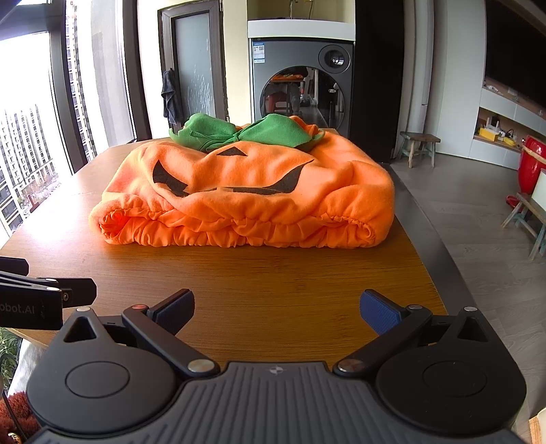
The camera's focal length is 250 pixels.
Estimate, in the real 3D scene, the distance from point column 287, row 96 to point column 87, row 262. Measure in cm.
154cm
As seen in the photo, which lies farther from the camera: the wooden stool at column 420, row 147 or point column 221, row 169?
the wooden stool at column 420, row 147
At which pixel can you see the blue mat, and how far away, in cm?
not in the image
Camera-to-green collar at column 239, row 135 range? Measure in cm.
42cm
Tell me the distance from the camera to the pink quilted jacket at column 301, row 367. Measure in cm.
pink quilted jacket not found
